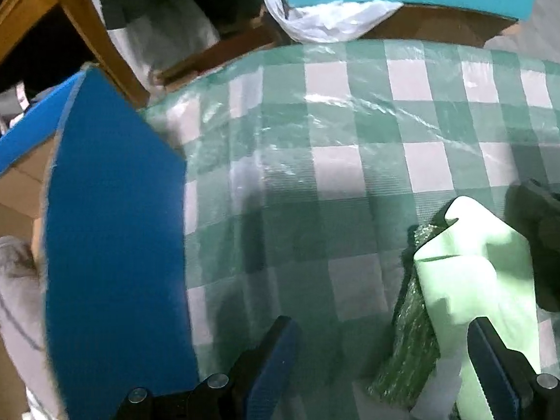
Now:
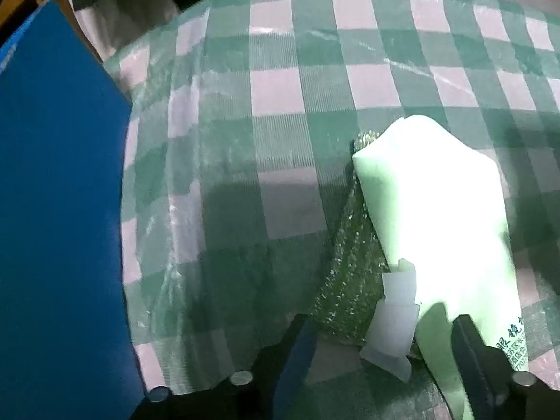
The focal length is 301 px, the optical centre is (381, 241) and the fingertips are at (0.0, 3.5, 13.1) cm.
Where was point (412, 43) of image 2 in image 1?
[464, 117]
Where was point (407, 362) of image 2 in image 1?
out of view
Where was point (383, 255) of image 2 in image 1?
[435, 337]
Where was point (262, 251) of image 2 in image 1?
[334, 330]
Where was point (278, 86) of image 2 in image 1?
[339, 166]
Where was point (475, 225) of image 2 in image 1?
[510, 300]
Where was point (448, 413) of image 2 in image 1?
out of view
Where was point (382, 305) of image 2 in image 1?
[431, 375]
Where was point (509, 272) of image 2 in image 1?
[533, 339]
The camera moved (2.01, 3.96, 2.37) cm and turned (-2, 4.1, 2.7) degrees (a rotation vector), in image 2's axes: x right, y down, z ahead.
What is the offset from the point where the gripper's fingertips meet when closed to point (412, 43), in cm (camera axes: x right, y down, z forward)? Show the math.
Same point in image 1: (464, 117)
Lens distortion: too large to triangulate
Depth ≈ 18.0 cm
Right of the camera ≈ 2.2 cm
Down from the camera ≈ -14.1 cm
Offset = (right, down, depth) - fingertips = (2.2, -14.1, 18.0) - (0.0, 3.5, 13.1) = (2.2, -17.6, 4.9) cm
Between the fingers? no
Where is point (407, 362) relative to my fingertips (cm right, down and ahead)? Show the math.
Same point in image 1: out of view, so can't triangulate
Depth ≈ 12.6 cm
Right of the camera ≈ 1.2 cm
Down from the camera ≈ 5.4 cm
Offset = (right, down, depth) - fingertips = (1.2, 5.4, 12.6) - (0.0, 3.5, 13.1) = (1.2, 1.9, -0.5) cm
Between the fingers? maybe
